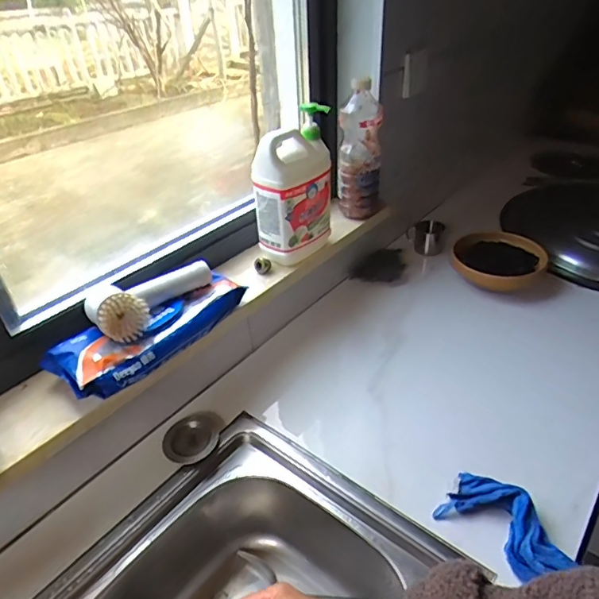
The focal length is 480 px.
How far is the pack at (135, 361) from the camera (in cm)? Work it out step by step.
Edges: (64, 381), (244, 286)
True size ≈ 31.5 cm
Apparent size = √((244 - 64)² + (381 - 286)²) = 204 px
Distance = focal length · true size / apparent size = 480 · 31.5 / 204 = 74.1 cm
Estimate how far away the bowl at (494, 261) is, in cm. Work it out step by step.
Edges: (451, 260), (548, 260)
True size ≈ 22.2 cm
Apparent size = 548 - 451 = 97 px
Distance = focal length · true size / apparent size = 480 · 22.2 / 97 = 109.9 cm
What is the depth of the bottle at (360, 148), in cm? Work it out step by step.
Edges: (360, 78), (358, 220)
True size ≈ 29.7 cm
Apparent size = √((360 - 358)² + (220 - 78)²) = 142 px
Distance = focal length · true size / apparent size = 480 · 29.7 / 142 = 100.4 cm
